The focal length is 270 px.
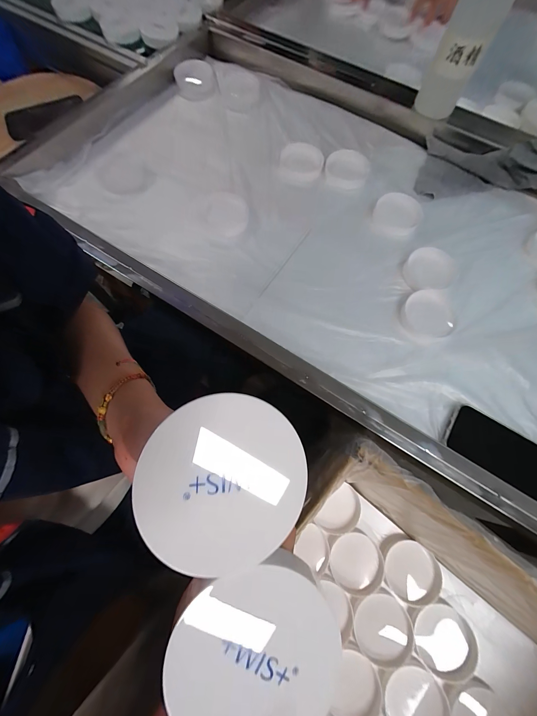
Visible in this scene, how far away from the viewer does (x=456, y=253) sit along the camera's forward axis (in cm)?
44.3

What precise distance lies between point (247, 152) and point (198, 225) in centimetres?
20.2

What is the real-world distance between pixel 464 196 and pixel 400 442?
18.45 inches

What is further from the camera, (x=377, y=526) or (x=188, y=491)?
(x=377, y=526)

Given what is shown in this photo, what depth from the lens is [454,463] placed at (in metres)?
0.305

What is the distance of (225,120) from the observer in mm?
554

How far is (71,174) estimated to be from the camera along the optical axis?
48.6 centimetres

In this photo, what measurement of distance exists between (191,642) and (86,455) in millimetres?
191

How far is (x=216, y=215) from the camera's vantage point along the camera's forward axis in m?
0.457

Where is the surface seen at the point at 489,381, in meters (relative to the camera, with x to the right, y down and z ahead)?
(0.303, 0.032, 0.375)

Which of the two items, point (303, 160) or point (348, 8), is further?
point (348, 8)

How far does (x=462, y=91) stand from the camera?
49.2 cm

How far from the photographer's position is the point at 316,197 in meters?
0.480

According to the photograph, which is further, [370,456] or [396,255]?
[396,255]

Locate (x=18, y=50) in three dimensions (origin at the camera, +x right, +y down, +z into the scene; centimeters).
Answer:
(-56.8, -70.0, 62.4)

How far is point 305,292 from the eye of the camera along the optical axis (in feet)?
1.352

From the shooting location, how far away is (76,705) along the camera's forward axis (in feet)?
1.241

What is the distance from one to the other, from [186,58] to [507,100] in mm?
704

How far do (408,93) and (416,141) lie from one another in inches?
3.15

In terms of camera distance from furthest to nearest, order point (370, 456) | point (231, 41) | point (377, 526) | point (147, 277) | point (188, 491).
point (231, 41), point (377, 526), point (147, 277), point (370, 456), point (188, 491)

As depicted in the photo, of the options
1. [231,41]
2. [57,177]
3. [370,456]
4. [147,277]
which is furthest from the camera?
[231,41]

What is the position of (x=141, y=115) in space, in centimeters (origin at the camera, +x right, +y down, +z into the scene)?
(-25.4, -48.5, 54.8)

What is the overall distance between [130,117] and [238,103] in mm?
216
